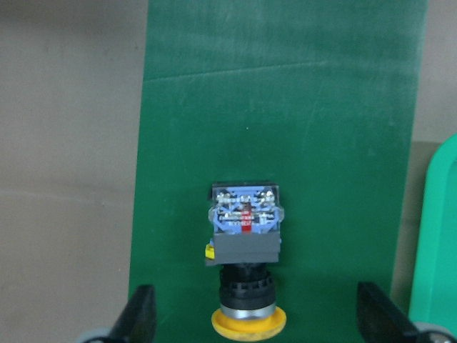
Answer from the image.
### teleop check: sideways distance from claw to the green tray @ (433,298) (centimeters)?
13.1 right

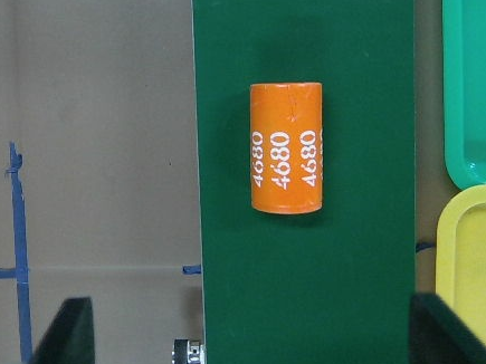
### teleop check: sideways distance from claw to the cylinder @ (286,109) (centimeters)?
3.5 right

